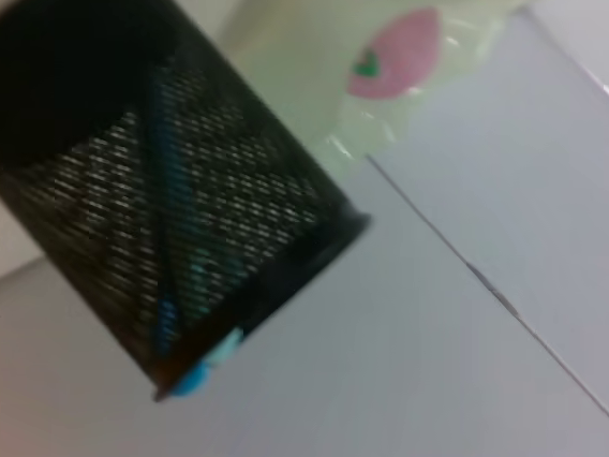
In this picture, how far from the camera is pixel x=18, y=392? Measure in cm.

Pixel x=18, y=392 sits about 29.8 centimeters away.

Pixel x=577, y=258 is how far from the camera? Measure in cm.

Roughly 55.1 centimeters from the viewpoint.

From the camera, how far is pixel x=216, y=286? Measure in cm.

It's roughly 16.1 centimeters from the lens.

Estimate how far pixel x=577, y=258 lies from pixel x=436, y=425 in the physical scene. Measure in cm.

Around 23.8 centimeters.

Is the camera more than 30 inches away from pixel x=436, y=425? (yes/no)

no

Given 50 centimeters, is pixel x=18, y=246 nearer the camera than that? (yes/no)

yes

